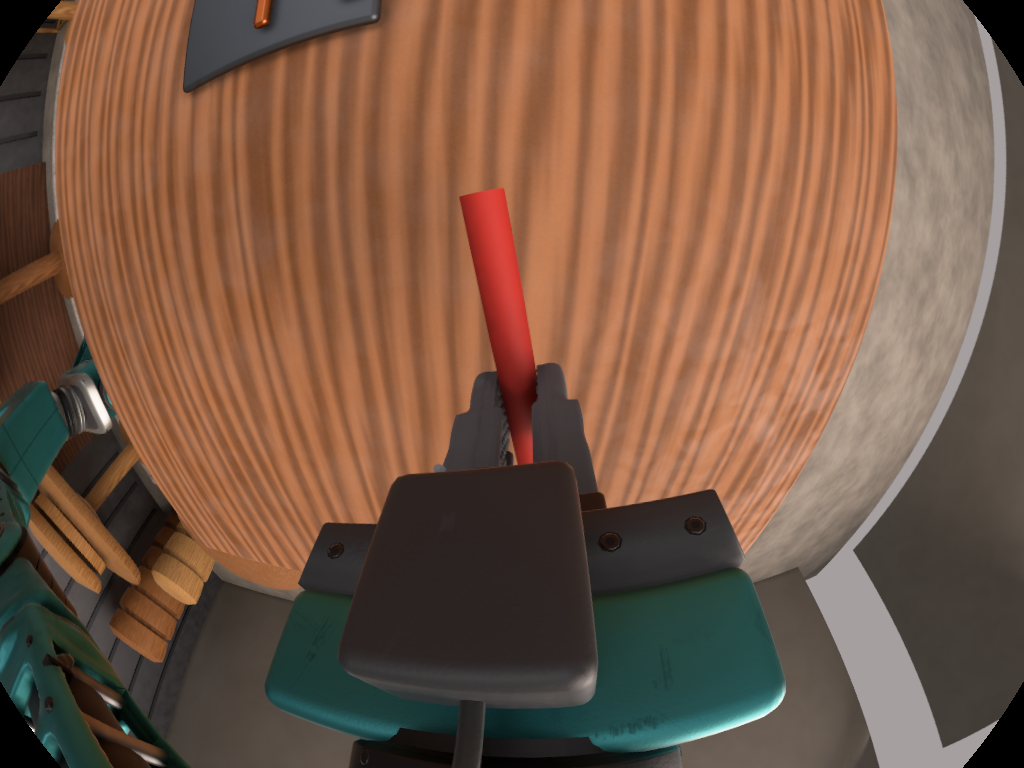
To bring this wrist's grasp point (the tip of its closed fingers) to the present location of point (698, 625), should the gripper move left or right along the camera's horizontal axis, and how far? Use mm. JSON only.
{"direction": "right", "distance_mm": 26}

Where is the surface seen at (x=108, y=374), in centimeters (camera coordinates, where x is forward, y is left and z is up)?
(22.8, 48.3, 1.1)

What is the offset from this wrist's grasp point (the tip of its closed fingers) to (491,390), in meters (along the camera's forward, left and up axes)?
(-0.020, 0.013, 0.002)

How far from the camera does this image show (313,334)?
0.742ft

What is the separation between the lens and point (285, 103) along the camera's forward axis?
0.466 feet

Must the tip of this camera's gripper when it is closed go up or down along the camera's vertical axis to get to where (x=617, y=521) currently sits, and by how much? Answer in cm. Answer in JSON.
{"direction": "down", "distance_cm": 2.3}

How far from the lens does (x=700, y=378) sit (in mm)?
256

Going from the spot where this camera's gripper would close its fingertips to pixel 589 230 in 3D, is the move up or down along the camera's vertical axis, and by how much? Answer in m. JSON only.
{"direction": "up", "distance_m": 0.097}

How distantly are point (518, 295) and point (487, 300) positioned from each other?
0.011 metres

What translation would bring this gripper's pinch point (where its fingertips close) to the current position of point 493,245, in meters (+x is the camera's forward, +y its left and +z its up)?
(-0.046, 0.011, 0.051)

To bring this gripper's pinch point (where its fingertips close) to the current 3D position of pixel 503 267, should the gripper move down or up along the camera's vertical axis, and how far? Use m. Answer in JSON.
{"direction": "up", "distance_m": 0.044}

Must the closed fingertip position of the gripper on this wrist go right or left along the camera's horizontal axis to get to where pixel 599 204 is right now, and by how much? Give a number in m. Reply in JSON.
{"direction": "right", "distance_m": 0.048}

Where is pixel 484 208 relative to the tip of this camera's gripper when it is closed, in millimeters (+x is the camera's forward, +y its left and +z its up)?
(-52, 14, 62)

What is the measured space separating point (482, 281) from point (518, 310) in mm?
17

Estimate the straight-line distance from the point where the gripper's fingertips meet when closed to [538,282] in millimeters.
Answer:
90

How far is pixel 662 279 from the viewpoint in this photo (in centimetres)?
21.5

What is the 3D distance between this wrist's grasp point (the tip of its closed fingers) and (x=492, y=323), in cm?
4.2

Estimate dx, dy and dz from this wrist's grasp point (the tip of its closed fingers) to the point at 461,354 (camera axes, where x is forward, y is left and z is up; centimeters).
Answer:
(8.1, 3.9, 2.4)

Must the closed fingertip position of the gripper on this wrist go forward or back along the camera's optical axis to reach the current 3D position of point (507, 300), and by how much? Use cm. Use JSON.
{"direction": "back", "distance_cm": 3.6}

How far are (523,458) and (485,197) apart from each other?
109 millimetres
